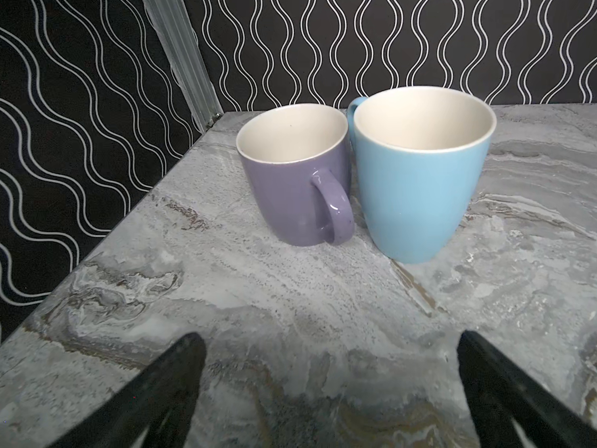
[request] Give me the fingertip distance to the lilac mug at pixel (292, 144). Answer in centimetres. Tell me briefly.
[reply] 19.1 cm.
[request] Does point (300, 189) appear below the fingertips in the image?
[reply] No.
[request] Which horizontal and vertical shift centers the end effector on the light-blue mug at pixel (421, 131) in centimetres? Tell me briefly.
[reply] 7.2 cm to the right and 3.6 cm up, roughly.
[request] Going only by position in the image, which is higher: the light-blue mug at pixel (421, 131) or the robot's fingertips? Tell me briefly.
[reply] In the image, the light-blue mug at pixel (421, 131) appears higher than the robot's fingertips.
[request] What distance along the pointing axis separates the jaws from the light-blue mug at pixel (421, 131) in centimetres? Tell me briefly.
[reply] 14.3 cm or so.
